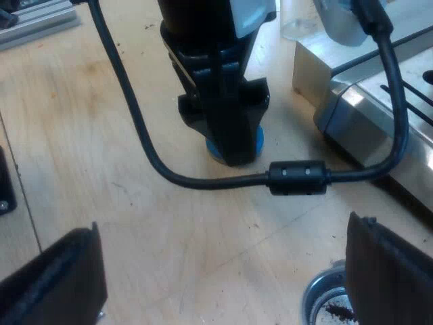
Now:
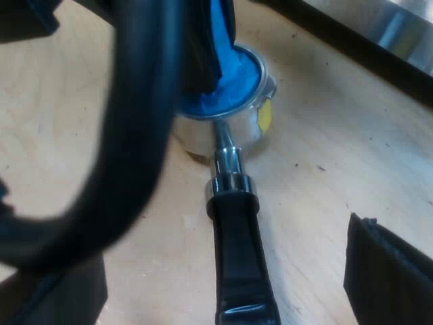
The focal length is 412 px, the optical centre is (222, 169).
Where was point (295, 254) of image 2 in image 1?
out of view
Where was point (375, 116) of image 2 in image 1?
out of view
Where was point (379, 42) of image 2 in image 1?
out of view
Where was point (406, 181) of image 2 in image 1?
out of view
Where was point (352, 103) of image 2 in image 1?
out of view
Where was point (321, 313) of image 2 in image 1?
out of view
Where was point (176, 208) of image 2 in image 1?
out of view
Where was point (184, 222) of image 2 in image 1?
out of view
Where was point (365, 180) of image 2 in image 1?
out of view
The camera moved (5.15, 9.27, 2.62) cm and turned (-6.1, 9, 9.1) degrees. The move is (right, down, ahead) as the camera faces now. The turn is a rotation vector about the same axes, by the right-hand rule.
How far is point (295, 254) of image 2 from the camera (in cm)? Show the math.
Same point in image 1: out of view, so can't triangulate
Estimated depth ≈ 20.0 cm
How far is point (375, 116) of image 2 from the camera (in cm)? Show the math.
Same point in image 1: out of view, so can't triangulate
Estimated depth ≈ 24.6 cm
